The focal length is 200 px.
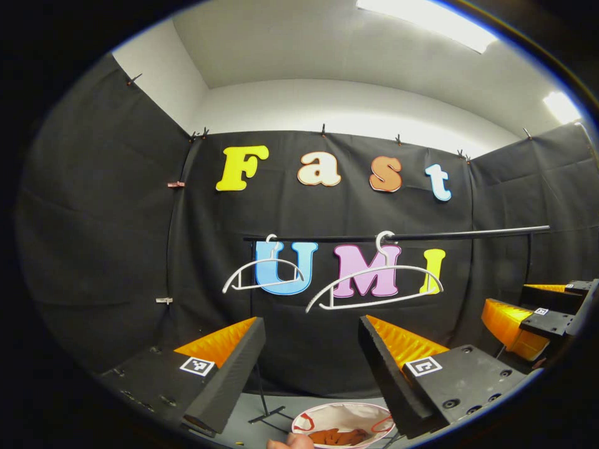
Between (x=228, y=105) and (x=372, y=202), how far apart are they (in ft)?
6.252

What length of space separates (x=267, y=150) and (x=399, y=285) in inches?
44.51

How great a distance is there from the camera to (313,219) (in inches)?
40.26

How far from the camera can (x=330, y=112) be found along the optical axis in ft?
5.084

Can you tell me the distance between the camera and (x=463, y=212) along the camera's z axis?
943 millimetres

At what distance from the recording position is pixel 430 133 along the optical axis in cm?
138.7

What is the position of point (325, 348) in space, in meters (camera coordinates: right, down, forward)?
(0.124, 0.735, 0.840)

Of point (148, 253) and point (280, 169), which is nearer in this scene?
point (148, 253)

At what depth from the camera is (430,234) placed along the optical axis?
37.3 cm

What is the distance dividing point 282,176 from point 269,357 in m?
1.157

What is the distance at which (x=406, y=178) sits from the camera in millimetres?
1038

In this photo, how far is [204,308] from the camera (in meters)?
0.920

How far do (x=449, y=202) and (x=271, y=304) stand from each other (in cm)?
123.4

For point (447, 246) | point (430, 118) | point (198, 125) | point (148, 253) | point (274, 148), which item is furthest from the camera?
point (198, 125)

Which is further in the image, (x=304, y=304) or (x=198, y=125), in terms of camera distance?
(x=198, y=125)

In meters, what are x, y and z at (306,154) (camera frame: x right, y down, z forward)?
(0.035, -0.466, 1.109)

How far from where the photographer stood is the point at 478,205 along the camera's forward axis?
882 millimetres

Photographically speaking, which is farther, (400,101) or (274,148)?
(400,101)

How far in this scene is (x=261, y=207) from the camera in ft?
3.386

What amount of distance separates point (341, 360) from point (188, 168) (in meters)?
1.562

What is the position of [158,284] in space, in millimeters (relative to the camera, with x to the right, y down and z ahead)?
(-734, 344, 791)

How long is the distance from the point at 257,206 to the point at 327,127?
764 millimetres

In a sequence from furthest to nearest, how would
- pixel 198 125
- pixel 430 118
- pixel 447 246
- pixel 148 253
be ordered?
1. pixel 198 125
2. pixel 430 118
3. pixel 447 246
4. pixel 148 253
